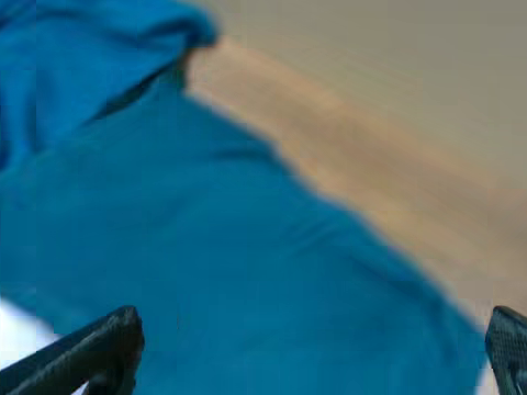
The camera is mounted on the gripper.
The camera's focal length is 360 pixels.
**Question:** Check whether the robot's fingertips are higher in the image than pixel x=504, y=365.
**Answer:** yes

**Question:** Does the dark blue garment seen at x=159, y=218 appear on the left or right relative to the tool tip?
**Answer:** left

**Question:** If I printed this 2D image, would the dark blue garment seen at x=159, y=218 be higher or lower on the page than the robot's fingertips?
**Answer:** higher

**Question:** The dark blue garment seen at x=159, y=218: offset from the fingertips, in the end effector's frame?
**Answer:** 14.9 centimeters left, 9.3 centimeters down, 22.1 centimeters forward

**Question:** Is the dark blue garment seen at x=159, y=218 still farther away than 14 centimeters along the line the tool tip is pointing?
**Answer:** yes

